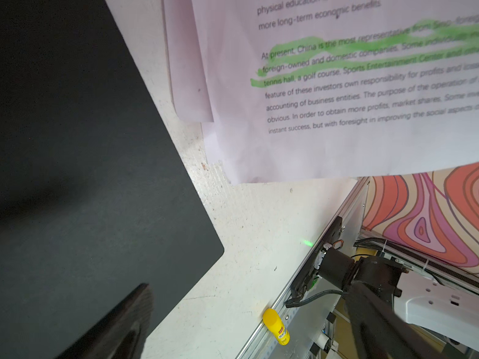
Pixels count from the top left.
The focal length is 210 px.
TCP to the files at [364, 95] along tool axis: 4.9 centimetres
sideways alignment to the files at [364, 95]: Right: 6.1 centimetres
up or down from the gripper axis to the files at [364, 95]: Up
